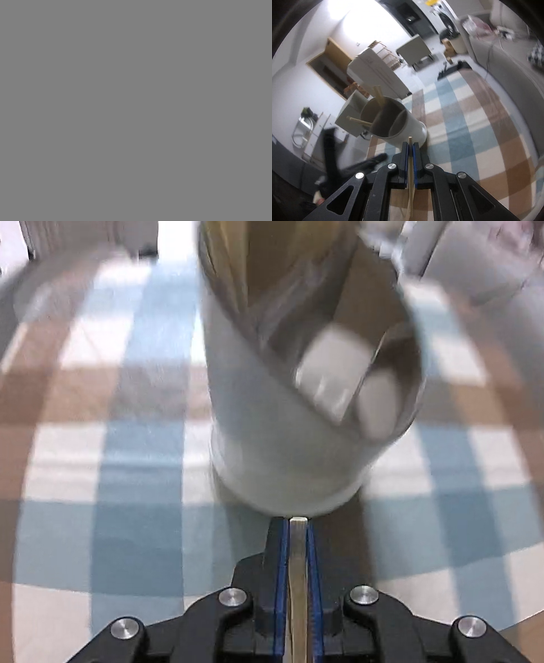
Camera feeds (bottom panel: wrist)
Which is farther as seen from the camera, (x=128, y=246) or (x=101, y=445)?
(x=128, y=246)

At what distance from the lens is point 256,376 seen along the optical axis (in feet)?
0.405

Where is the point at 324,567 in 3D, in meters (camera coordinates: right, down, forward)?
(0.014, 0.033, 0.087)

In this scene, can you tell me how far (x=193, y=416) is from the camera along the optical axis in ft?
0.841

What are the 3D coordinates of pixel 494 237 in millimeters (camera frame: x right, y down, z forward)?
(545, -519, 618)

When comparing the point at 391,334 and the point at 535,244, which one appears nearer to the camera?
the point at 391,334

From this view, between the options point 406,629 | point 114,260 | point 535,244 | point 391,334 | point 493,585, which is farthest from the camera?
point 535,244

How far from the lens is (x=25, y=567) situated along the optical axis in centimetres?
18.0

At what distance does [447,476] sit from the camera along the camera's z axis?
263 millimetres

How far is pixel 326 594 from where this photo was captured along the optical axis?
0.248 feet

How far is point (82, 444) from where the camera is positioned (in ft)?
0.758

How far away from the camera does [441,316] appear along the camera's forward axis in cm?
37.9

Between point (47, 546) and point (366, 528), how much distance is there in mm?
223

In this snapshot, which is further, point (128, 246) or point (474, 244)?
point (128, 246)

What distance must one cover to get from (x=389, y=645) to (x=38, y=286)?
79.2 cm

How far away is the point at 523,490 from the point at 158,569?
1.059 ft

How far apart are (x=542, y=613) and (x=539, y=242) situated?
104.0 centimetres

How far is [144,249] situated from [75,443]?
81.6cm

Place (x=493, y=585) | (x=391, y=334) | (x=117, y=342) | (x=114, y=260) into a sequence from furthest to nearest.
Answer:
(x=114, y=260), (x=117, y=342), (x=493, y=585), (x=391, y=334)

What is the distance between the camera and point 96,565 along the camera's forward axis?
192mm

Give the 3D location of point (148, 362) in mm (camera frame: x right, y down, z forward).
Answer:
(-105, -67, 276)

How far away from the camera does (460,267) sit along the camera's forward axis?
0.732m

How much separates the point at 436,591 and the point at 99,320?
1.228 ft
